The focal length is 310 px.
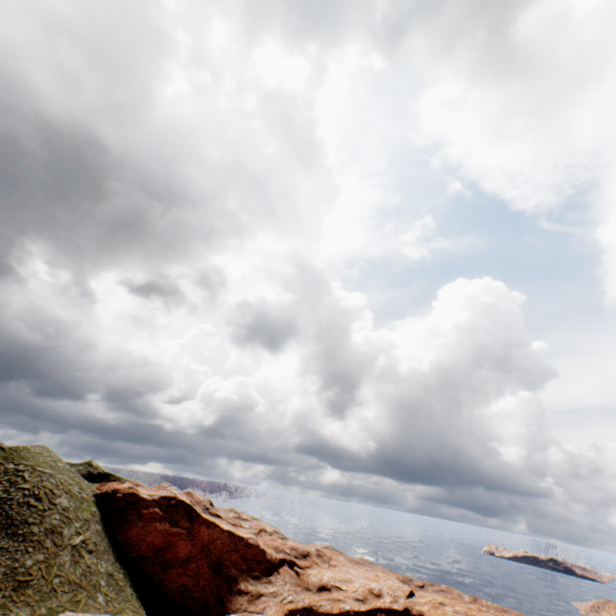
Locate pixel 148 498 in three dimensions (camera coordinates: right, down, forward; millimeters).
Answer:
(-19847, 23685, 38375)

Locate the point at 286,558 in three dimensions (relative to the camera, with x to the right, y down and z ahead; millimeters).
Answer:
(-3076, 35615, 43750)

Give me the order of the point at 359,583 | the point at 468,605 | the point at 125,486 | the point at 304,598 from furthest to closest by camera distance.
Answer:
1. the point at 468,605
2. the point at 359,583
3. the point at 125,486
4. the point at 304,598

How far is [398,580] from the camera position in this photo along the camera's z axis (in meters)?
53.6

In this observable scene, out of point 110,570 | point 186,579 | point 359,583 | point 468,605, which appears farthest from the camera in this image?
point 468,605

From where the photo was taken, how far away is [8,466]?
1248 inches

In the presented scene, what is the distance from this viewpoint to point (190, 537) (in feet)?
120

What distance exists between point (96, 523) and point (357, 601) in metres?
31.7

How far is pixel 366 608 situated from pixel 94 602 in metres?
28.3

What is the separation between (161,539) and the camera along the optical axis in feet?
117

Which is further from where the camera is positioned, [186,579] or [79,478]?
[79,478]

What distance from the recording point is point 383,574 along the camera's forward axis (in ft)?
169

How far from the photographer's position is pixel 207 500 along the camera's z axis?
55.8 m

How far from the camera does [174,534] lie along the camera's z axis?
120 feet

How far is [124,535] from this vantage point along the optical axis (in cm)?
3475

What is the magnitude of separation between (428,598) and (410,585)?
1786cm

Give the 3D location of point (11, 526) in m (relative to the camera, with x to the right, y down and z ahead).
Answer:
(-25.46, 18.69, 26.41)

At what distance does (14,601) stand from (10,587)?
124cm

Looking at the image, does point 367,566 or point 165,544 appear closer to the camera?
point 165,544

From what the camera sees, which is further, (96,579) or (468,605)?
(468,605)

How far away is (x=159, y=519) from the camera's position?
1459 inches

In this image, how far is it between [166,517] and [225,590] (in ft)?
34.8

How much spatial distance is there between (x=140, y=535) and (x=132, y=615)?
8.89 meters
